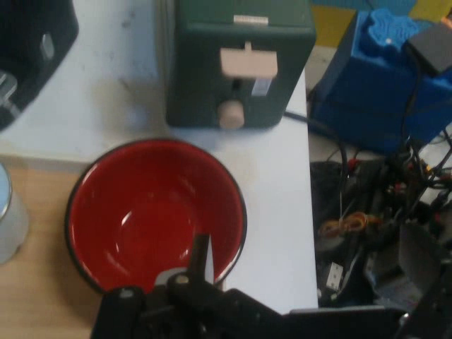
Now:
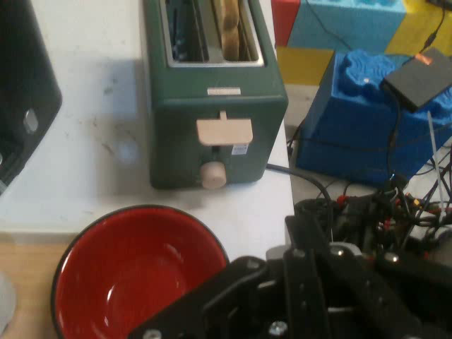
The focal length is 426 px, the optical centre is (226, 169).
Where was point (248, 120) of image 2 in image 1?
[274, 53]
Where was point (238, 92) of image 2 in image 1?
[265, 21]
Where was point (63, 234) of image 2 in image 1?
[78, 162]
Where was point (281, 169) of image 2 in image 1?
[298, 117]
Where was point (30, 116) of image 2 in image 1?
[46, 41]
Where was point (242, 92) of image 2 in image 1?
[270, 22]
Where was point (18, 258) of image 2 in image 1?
[30, 184]
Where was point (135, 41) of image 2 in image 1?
out of view
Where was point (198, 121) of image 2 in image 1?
[222, 50]
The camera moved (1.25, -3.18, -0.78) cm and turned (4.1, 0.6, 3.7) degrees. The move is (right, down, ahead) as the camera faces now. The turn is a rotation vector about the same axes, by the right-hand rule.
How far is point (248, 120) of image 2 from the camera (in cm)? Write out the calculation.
Same point in image 1: (274, 53)
Lens distortion: small
Corrected for the turn = (274, 53) rotated by (-4.1, -0.6, -3.7) degrees = (262, 83)
Disparity in y = 83 - 120 = -37 px
Pixels from centre = 83 - 169 = -86 px
Depth = (focal length * move down - pixels from centre * move ahead) / disparity = (426 * (-3.18) - (-86) * (-0.78)) / (-37) = (-1354.68 - 67.08) / (-37) = -1421.76 / (-37) = 38.4 cm
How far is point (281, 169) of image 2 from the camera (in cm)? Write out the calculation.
Same point in image 1: (298, 117)
Lens distortion: small
Corrected for the turn = (298, 117) rotated by (-4.1, -0.6, -3.7) degrees = (290, 143)
Disparity in y = 143 - 169 = -26 px
Pixels from centre = 143 - 169 = -26 px
Depth = (focal length * move down - pixels from centre * move ahead) / disparity = (426 * (-3.18) - (-26) * (-0.78)) / (-26) = (-1354.68 - 20.28) / (-26) = -1374.96 / (-26) = 52.9 cm
